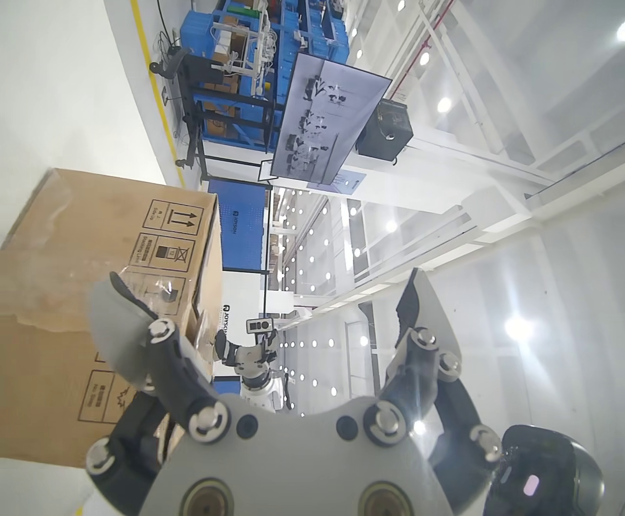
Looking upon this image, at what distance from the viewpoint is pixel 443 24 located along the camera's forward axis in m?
4.04

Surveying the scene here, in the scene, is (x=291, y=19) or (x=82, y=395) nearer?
(x=82, y=395)

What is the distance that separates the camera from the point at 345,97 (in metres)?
1.98

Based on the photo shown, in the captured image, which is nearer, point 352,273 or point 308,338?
point 352,273

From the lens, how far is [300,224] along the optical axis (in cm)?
670.3

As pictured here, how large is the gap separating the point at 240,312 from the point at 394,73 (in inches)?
218.81

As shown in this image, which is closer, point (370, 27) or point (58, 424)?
point (58, 424)

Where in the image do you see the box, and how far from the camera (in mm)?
(73,303), 163 mm

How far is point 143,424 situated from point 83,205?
0.682 ft

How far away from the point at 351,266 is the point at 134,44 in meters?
5.95

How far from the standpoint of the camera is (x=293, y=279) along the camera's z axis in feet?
22.74

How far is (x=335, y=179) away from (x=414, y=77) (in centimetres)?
327.3

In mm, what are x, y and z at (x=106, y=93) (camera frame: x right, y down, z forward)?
(-243, -214, 273)

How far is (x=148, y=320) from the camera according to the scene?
0.270 feet

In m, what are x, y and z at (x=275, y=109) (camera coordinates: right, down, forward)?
(-0.222, -1.476, 2.219)

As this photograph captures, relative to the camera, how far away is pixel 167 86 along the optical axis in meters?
1.94

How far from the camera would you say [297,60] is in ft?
5.63

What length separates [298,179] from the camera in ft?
9.88
